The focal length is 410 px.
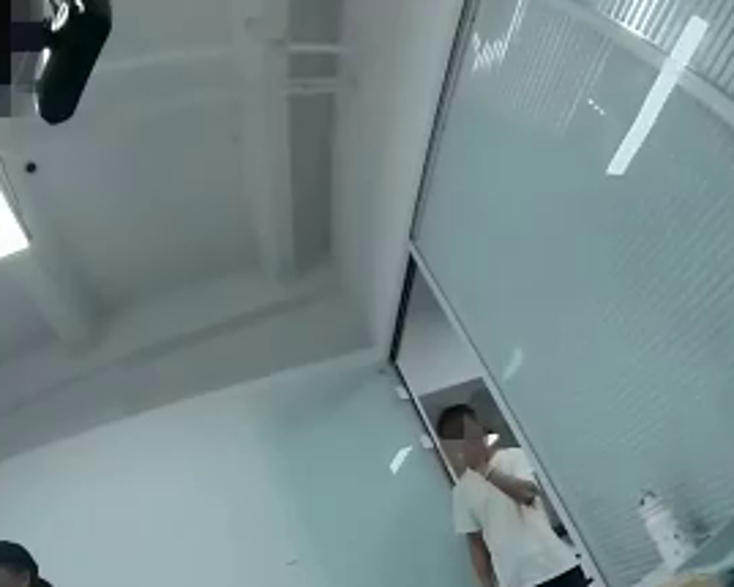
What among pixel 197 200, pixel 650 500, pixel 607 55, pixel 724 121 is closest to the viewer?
pixel 724 121

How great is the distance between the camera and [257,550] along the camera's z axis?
185.9 centimetres

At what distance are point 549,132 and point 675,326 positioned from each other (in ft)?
1.909

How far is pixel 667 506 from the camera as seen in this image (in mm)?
651

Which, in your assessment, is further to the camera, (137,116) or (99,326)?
(99,326)

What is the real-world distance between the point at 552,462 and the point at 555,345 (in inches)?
16.01

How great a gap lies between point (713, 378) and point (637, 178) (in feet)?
1.453

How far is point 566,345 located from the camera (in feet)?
3.404

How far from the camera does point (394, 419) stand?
7.738 ft

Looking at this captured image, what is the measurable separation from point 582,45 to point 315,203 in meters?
2.369

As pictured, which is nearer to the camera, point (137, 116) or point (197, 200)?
point (137, 116)

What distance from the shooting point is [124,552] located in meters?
1.855

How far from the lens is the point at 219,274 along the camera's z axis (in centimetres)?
319.1

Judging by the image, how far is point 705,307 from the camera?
2.086 ft

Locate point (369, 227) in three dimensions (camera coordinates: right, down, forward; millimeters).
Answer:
(12, -366, 2377)

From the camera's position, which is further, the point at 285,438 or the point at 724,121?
the point at 285,438

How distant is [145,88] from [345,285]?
1760 millimetres

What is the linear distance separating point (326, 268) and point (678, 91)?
111.88 inches

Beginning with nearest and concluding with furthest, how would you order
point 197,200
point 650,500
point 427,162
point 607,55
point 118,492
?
point 650,500
point 607,55
point 427,162
point 118,492
point 197,200

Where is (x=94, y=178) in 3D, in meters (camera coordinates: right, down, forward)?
(-1.573, -0.716, 2.327)

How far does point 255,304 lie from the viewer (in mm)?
3066

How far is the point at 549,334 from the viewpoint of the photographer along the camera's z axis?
1102 millimetres

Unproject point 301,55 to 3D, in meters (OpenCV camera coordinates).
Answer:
(-0.383, -1.306, 2.277)
